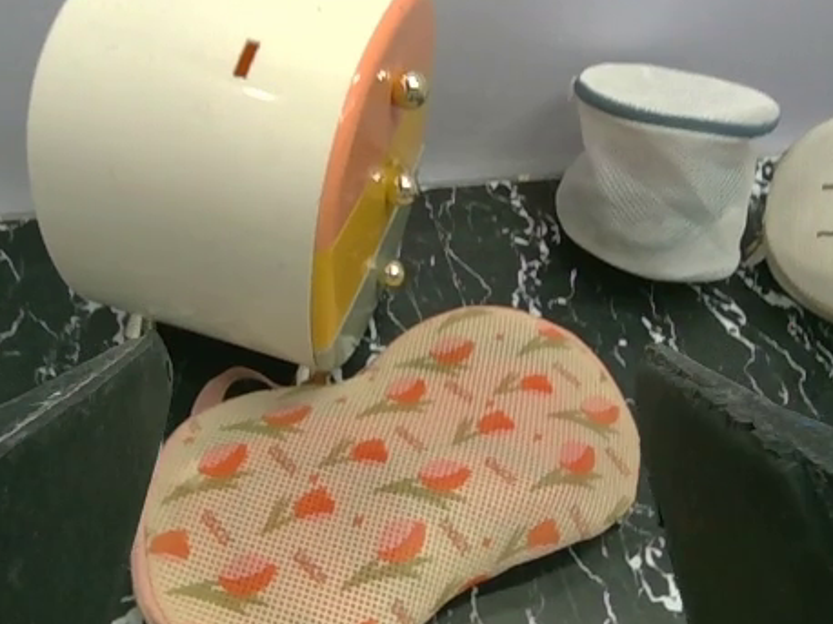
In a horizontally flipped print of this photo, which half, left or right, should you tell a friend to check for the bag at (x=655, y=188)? Left
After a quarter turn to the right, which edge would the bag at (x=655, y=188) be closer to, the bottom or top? Bottom
